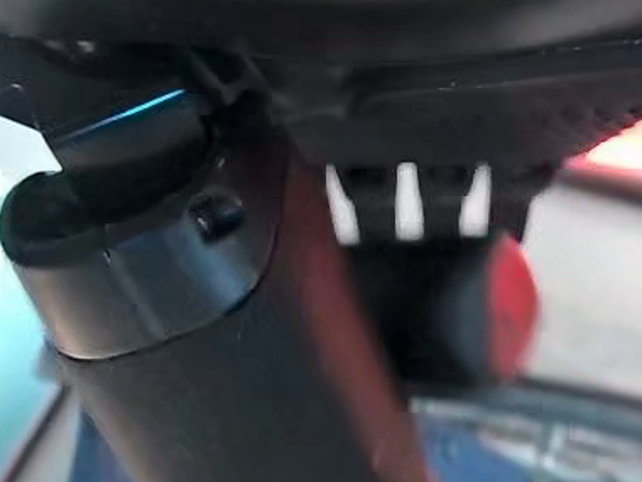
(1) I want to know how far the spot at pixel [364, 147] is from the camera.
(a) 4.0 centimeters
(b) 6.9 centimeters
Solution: b
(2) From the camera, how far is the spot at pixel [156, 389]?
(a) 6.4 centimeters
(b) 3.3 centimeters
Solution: a
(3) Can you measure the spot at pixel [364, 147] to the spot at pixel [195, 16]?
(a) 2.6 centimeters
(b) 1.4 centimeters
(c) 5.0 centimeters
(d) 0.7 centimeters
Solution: a
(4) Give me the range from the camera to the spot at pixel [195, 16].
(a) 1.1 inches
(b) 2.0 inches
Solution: b
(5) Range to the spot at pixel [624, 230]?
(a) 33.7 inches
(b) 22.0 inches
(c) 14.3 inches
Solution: a
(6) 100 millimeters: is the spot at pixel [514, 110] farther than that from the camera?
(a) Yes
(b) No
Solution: b
